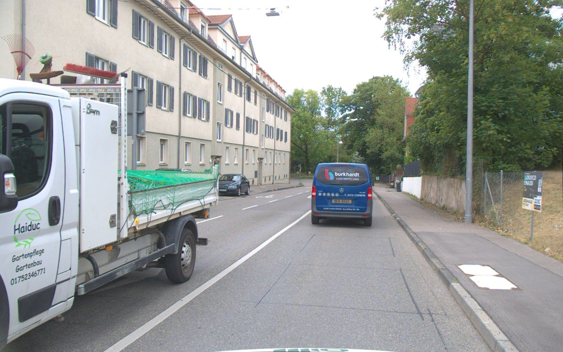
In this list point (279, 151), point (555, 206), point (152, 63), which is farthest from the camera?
point (279, 151)

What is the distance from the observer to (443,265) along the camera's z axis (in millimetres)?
7726

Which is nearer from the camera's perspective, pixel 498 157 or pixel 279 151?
pixel 498 157

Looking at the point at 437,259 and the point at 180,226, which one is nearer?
the point at 180,226

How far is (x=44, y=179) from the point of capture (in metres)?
3.96

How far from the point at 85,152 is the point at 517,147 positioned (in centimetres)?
1567

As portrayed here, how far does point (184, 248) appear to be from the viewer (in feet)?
21.5

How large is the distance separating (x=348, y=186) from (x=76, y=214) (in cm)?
1018

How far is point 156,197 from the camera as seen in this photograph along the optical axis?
5.46 m

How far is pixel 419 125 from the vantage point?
2573 centimetres

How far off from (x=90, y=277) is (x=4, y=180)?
1.77m

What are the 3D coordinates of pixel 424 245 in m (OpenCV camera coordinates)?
(2.87, 1.43, 9.81)

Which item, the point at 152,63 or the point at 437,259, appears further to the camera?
the point at 152,63

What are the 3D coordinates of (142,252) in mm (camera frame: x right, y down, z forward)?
(-1793, 939, 5919)

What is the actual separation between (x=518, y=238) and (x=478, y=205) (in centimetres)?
496

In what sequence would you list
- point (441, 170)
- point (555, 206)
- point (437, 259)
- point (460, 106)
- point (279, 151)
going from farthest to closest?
point (279, 151)
point (441, 170)
point (460, 106)
point (555, 206)
point (437, 259)

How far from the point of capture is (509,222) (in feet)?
41.7

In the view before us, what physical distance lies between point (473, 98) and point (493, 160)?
11.3 ft

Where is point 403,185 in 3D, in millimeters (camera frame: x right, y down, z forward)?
(11025, 1151, 44689)

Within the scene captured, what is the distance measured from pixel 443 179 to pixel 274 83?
4415 centimetres

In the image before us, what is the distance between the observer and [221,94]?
37256 mm

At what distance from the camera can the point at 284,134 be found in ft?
225

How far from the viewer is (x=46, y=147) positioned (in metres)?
3.99
